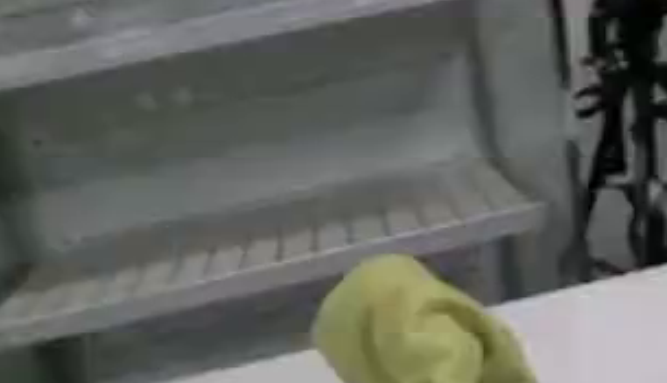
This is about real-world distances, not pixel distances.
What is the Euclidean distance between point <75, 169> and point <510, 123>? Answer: 81 centimetres.
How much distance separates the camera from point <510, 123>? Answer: 122 centimetres.
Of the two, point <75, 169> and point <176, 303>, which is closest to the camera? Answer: Point <176, 303>.
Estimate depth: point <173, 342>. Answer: 145 centimetres.
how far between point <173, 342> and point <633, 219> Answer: 91 centimetres.
